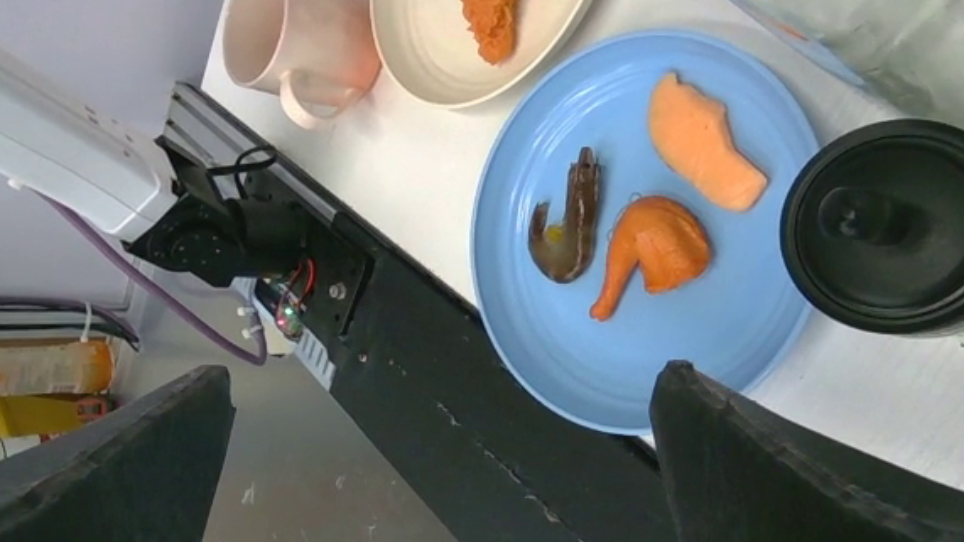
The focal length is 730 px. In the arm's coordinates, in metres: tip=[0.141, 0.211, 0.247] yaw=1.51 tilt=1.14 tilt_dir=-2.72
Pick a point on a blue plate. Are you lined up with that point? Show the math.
Blue plate: pixel (723, 325)
Spot straight below the gripper: (837, 347)
Gap right in the picture ≈ -0.049 m
Gap up in the picture ≈ 0.010 m
Picture right, in the arm's axes = (cos(yaw), sin(yaw)) = (cos(1.51), sin(1.51)) = (0.061, 0.998)
Picture up, in the arm's axes = (-sin(yaw), cos(yaw)) = (-0.998, 0.061)
Move = gap right * picture right + gap up * picture up = -0.049 * (0.061, 0.998) + 0.010 * (-0.998, 0.061) = (-0.013, -0.048) m
New position = tip + move = (0.141, 0.211) + (-0.013, -0.048) = (0.128, 0.163) m
Length of the move = sqrt((-0.013)^2 + (-0.048)^2) = 0.050 m
Lined up (within 0.02 m)? 0.050 >= 0.02, so no
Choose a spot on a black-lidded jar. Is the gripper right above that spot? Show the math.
Black-lidded jar: pixel (922, 223)
Spot straight below the gripper: (837, 347)
Gap right in the picture ≈ 0.058 m
Gap up in the picture ≈ 0.038 m
Picture right, in the arm's axes = (cos(yaw), sin(yaw)) = (cos(1.51), sin(1.51)) = (0.061, 0.998)
Picture up, in the arm's axes = (-sin(yaw), cos(yaw)) = (-0.998, 0.061)
Move = gap right * picture right + gap up * picture up = 0.058 * (0.061, 0.998) + 0.038 * (-0.998, 0.061) = (-0.034, 0.060) m
New position = tip + move = (0.141, 0.211) + (-0.034, 0.060) = (0.107, 0.271) m
Length of the move = sqrt((-0.034)^2 + 0.060^2) = 0.069 m
Lined up (within 0.02 m)? 0.069 >= 0.02, so no
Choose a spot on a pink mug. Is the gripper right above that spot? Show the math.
Pink mug: pixel (301, 53)
Spot straight below the gripper: (837, 347)
Gap right in the picture ≈ -0.307 m
Gap up in the picture ≈ 0.196 m
Picture right, in the arm's axes = (cos(yaw), sin(yaw)) = (cos(1.51), sin(1.51)) = (0.061, 0.998)
Picture up, in the arm's axes = (-sin(yaw), cos(yaw)) = (-0.998, 0.061)
Move = gap right * picture right + gap up * picture up = -0.307 * (0.061, 0.998) + 0.196 * (-0.998, 0.061) = (-0.214, -0.294) m
New position = tip + move = (0.141, 0.211) + (-0.214, -0.294) = (-0.073, -0.083) m
Length of the move = sqrt((-0.214)^2 + (-0.294)^2) = 0.364 m
Lined up (within 0.02 m)? 0.364 >= 0.02, so no
